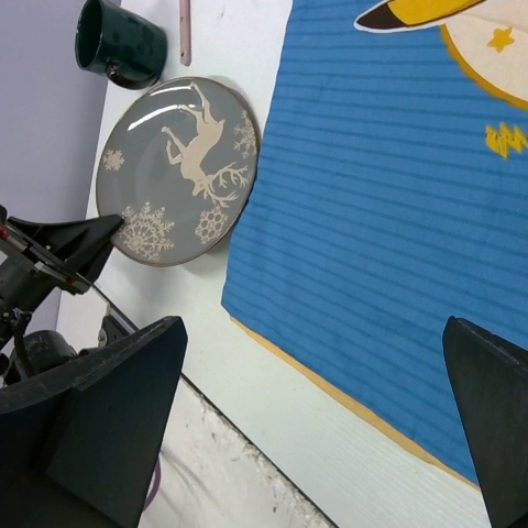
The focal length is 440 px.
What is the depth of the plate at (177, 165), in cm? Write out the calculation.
Real size ≈ 21.0 cm
Edge pixels: (132, 259), (219, 85)
Size in pixels = √((219 - 132)² + (259 - 85)²) = 195 px
Distance = focal length · real size / size in pixels = 440 · 21.0 / 195 = 47.4 cm
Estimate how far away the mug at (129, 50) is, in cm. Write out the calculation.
Real size ≈ 11.8 cm
Edge pixels: (77, 27), (162, 65)
Size in pixels = √((162 - 77)² + (65 - 27)²) = 93 px
Distance = focal length · real size / size in pixels = 440 · 11.8 / 93 = 55.8 cm
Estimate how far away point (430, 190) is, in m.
0.309
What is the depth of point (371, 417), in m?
0.334
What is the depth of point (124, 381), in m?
0.103
